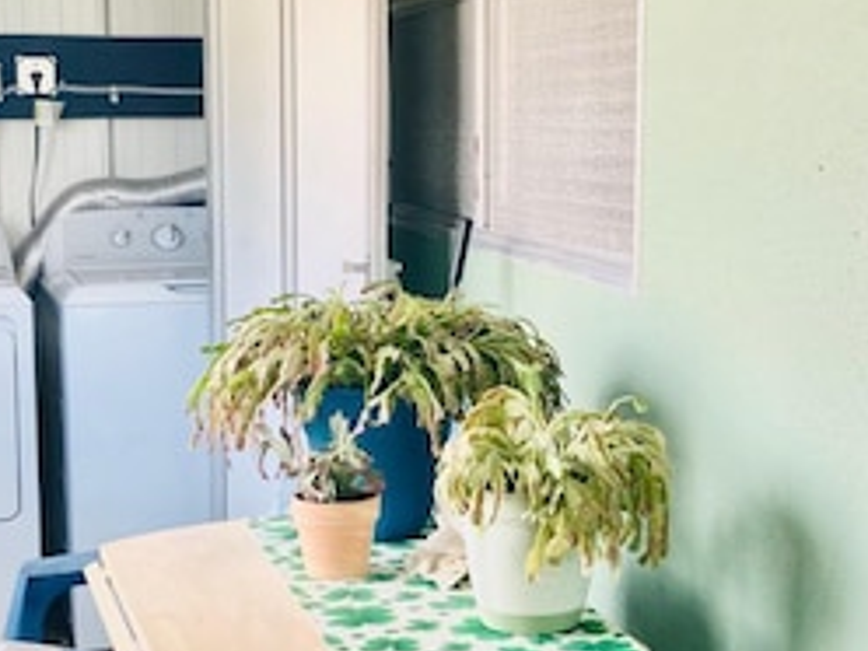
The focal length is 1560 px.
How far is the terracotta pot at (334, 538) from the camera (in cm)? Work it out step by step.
Edges: (289, 509), (379, 509)
True size: about 12.9 cm
Apparent size = 379 - 289 = 90 px
Distance from the camera = focal length * true size / apparent size = 1560 * 12.9 / 90 = 223.6 cm
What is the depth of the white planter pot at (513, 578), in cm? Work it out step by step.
Edges: (517, 498), (517, 635)
True size: about 17.9 cm
Apparent size = 635 - 498 = 137 px
Distance from the camera = focal length * true size / apparent size = 1560 * 17.9 / 137 = 203.8 cm
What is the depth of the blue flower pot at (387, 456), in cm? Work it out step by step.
Edges: (328, 389), (426, 533)
True size: about 27.0 cm
Apparent size = sqrt((426 - 328)^2 + (533 - 389)^2) = 174 px
Distance from the camera = focal length * true size / apparent size = 1560 * 27.0 / 174 = 242.1 cm
